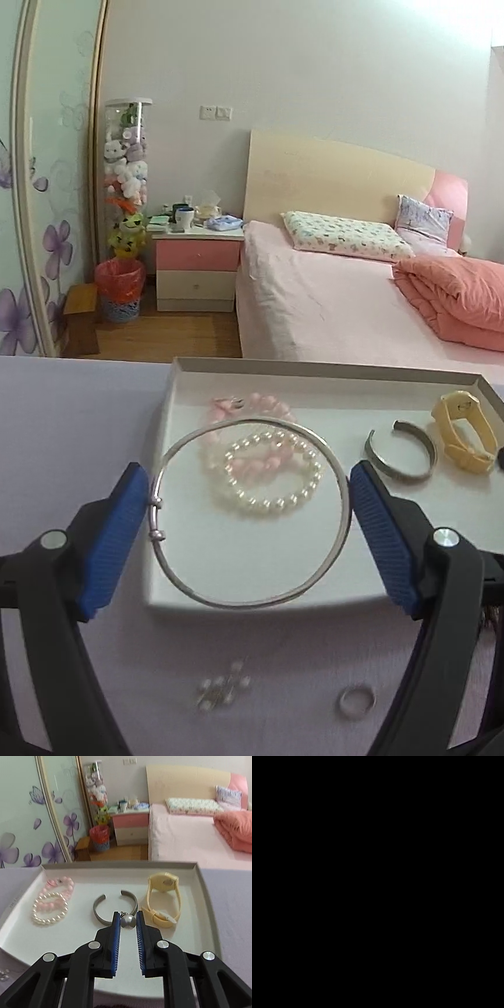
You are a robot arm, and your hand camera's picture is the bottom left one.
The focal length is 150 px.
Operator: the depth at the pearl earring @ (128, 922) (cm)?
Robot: That's 12 centimeters.
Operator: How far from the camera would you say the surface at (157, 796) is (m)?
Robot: Close to 1.69 meters.
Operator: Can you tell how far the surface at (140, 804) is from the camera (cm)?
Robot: That's 176 centimeters.
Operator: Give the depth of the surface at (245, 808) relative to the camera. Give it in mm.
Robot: That's 1434 millimeters.
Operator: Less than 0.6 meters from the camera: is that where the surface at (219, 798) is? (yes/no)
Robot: No.
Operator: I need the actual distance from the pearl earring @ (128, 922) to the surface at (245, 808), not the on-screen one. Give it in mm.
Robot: Approximately 2404 millimeters.
